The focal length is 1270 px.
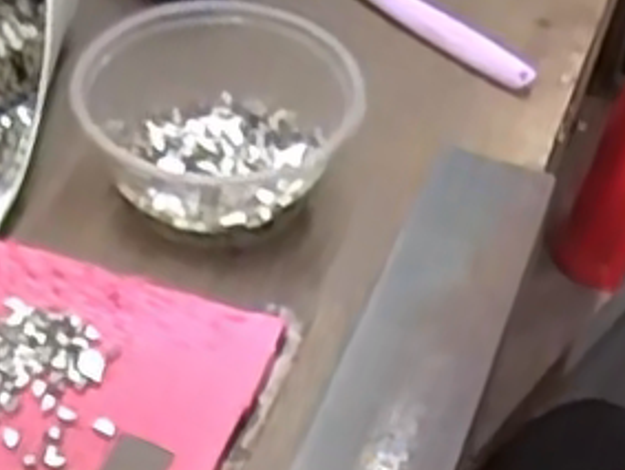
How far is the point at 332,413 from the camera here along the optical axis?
0.429 m

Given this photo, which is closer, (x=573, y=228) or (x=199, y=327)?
(x=199, y=327)

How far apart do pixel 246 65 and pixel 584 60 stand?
0.541ft

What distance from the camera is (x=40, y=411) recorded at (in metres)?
0.407

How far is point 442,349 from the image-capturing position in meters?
0.447

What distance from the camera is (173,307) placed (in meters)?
0.447

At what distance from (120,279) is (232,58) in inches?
4.49

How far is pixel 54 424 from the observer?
405mm

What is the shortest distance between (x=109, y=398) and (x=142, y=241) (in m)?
0.085

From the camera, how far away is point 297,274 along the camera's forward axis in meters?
0.477

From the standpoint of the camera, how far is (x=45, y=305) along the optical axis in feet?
1.452

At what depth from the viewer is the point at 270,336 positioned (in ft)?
1.459

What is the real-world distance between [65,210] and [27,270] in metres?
0.040

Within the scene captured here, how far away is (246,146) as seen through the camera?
50.8cm

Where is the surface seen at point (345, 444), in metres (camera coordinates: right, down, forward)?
(0.011, 0.069, 0.420)

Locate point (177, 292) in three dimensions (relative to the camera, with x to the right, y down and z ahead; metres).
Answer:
(-0.048, 0.020, 0.450)

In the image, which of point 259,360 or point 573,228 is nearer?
point 259,360

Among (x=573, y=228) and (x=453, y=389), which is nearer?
(x=453, y=389)

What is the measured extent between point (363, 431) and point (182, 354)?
2.63 inches

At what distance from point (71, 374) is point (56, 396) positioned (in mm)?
10

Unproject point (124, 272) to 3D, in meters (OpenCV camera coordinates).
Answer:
(-0.069, 0.014, 0.465)
